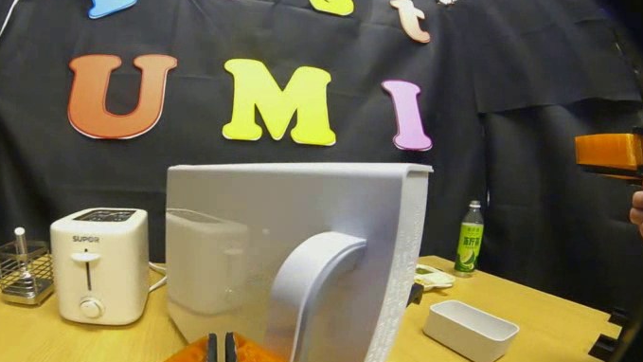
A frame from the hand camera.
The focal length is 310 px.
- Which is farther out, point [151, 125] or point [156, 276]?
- Farther: point [151, 125]
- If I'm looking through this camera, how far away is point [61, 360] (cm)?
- About 17.5 centimeters from the camera.
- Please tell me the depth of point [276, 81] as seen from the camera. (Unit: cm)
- About 87.9 centimeters from the camera.
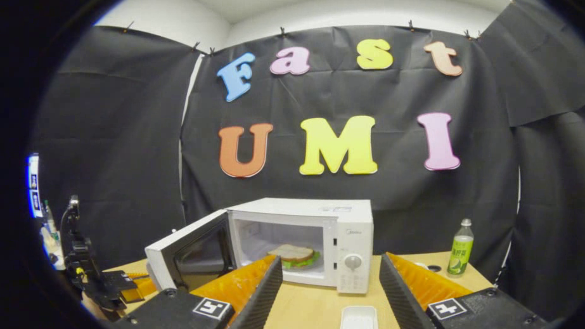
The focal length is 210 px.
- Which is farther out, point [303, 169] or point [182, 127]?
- Farther: point [182, 127]
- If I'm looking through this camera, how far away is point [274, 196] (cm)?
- About 95.5 centimeters from the camera.
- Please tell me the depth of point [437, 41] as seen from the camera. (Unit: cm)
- About 72.9 centimeters from the camera.
